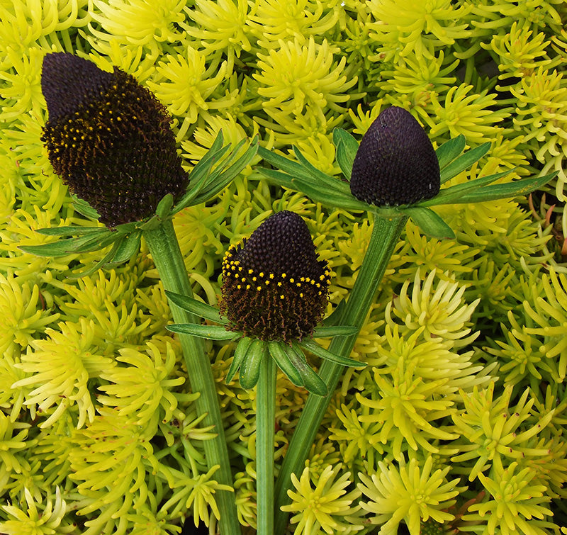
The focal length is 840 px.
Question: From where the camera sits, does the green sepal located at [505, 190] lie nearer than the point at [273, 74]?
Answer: yep

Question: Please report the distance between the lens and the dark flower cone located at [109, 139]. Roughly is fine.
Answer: 21 cm

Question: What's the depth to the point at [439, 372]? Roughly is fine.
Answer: 22 cm

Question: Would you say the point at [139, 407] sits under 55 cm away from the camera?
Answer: yep

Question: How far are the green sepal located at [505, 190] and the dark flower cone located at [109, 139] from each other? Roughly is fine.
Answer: 10 cm

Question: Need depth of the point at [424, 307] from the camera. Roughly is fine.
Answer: 23 cm

